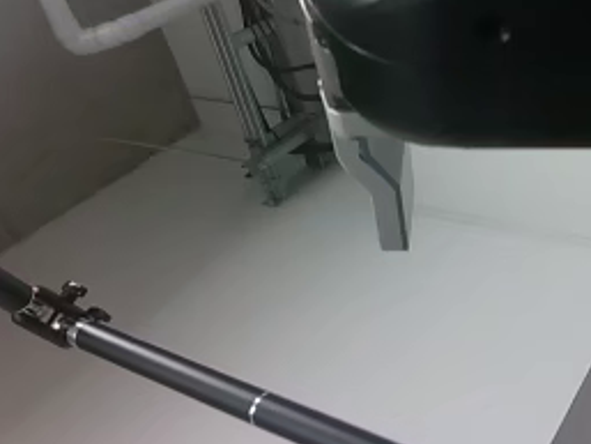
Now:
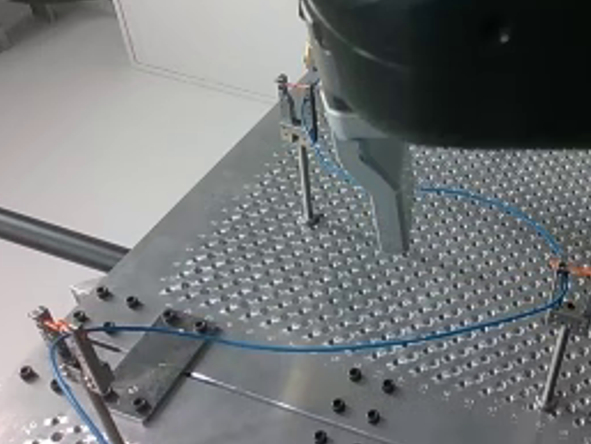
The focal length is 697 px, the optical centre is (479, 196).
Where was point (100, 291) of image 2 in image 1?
out of view
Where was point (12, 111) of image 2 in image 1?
[293, 260]
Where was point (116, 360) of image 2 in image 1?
out of view
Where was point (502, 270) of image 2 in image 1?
out of view
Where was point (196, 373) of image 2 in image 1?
out of view
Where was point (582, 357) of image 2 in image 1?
out of view
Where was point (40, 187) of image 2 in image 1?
[321, 338]
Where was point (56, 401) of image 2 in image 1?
out of view
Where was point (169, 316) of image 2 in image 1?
out of view
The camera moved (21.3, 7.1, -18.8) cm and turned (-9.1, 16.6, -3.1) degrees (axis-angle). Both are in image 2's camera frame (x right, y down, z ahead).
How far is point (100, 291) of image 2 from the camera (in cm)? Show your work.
In image 1: out of view, so can't triangulate
Estimated depth ≈ 62.5 cm
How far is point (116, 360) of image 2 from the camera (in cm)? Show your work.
In image 1: out of view, so can't triangulate
Estimated depth ≈ 57.6 cm
